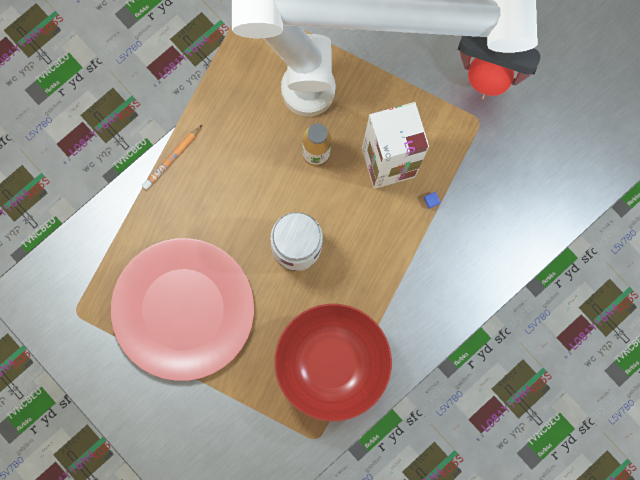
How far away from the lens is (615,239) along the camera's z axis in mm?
2813

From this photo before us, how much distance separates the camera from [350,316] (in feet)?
6.820

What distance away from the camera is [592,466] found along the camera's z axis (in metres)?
2.736

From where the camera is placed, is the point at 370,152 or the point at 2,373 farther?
the point at 2,373

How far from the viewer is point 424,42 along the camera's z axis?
7.188 ft

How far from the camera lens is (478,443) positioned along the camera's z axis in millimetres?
2739

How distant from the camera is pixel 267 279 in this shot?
2.122 m

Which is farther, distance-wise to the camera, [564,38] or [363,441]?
[363,441]

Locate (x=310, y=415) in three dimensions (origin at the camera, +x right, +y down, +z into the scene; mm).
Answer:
(-15, 270, 2028)

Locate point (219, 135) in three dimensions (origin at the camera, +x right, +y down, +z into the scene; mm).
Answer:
(-165, -171, 2158)

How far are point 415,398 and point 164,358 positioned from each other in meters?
0.811

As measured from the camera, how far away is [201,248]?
2115 millimetres

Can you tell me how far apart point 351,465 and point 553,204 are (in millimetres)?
839

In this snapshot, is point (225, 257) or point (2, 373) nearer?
point (225, 257)

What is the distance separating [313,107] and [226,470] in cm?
59.6

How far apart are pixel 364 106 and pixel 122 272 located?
1.571 ft

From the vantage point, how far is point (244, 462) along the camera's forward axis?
2.076 m
